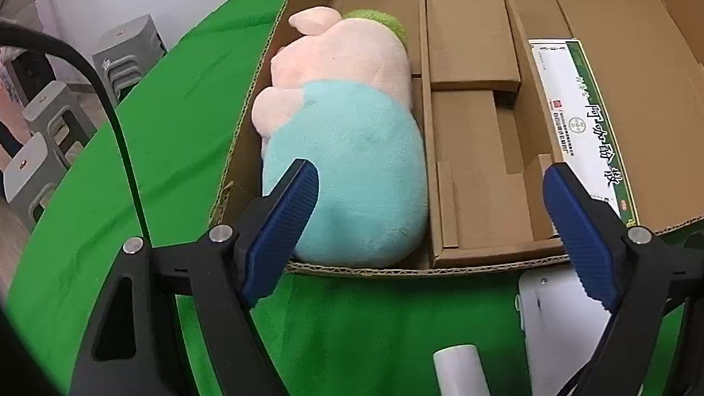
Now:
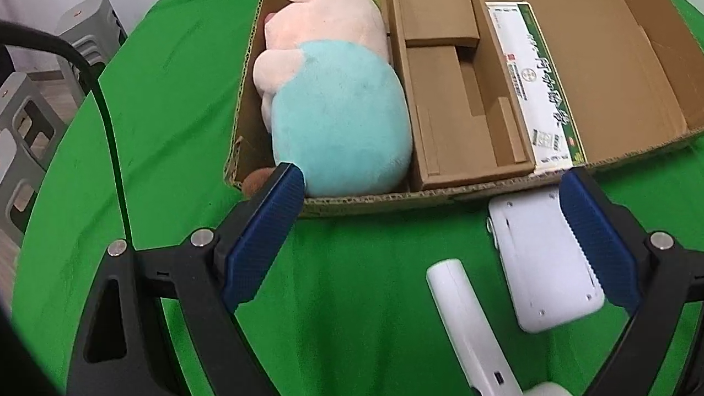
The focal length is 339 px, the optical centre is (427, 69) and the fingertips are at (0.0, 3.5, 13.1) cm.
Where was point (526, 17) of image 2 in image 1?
[576, 57]
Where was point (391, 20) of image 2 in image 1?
[420, 59]
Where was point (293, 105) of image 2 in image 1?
[283, 153]
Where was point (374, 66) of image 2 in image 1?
[386, 113]
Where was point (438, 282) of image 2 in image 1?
[444, 369]
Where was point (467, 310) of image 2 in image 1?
out of view
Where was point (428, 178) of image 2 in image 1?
[442, 253]
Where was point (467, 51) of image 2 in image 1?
[506, 96]
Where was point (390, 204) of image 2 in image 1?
[394, 276]
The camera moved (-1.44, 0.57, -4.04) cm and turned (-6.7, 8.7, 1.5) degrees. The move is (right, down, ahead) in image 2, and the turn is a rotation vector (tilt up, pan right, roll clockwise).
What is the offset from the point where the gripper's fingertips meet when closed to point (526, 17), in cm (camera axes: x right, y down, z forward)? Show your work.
Match in image 1: (576, 57)
Lens distortion: small
With the camera's turn undone = (576, 57) rotated by (6.7, -8.7, -1.5) degrees = (518, 15)
Shift in x = 518 - 526 = -8 px, too small to triangulate
Depth ≈ 31.7 cm
Right of the camera ≈ 9.6 cm
Down from the camera ≈ -5.0 cm
Offset = (right, down, depth) - fingertips = (9.6, -5.0, 31.7) - (0.0, 3.5, 13.1) = (9.6, -8.5, 18.6) cm
Between the fingers? no
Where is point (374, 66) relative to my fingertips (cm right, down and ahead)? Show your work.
Match in image 1: (386, 113)
Lens distortion: small
With the camera's turn undone = (386, 113) rotated by (6.7, -8.7, -1.5) degrees = (334, 76)
Shift in x = 334 - 374 = -40 px
Pixels from centre = 334 - 427 = -93 px
Depth = (focal length · move right - pixels from centre · move ahead) / shift = (339 · (-1.44) - (-93) · (-4.04)) / (-40) = (-488.16 - 375.72) / (-40) = -863.88 / (-40) = 21.6 cm
Right of the camera = (x - centre x) · depth / focal length = (374 - 427) · 21.6 / 339 = -3.4 cm
Down from the camera = (y - centre y) · depth / focal length = (66 - 69) · 21.6 / 339 = -0.2 cm
Offset = (right, down, depth) - fingertips = (-3.4, -0.2, 21.6) - (0.0, 3.5, 13.1) = (-3.4, -3.7, 8.5) cm
Between the fingers? no
